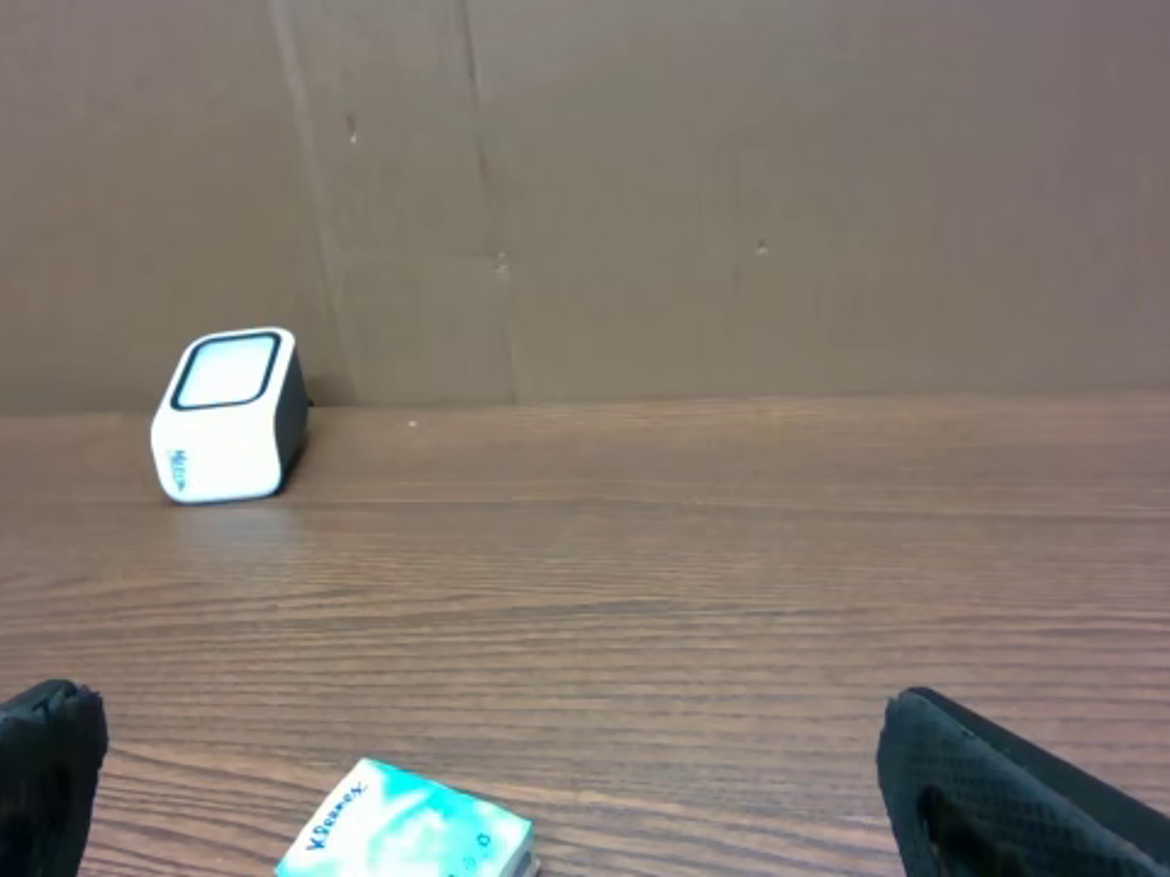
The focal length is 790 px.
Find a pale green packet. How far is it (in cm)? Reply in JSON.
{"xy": [400, 827], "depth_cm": 26.4}
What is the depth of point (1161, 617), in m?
0.345
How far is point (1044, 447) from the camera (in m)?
0.486
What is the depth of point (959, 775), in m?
0.079
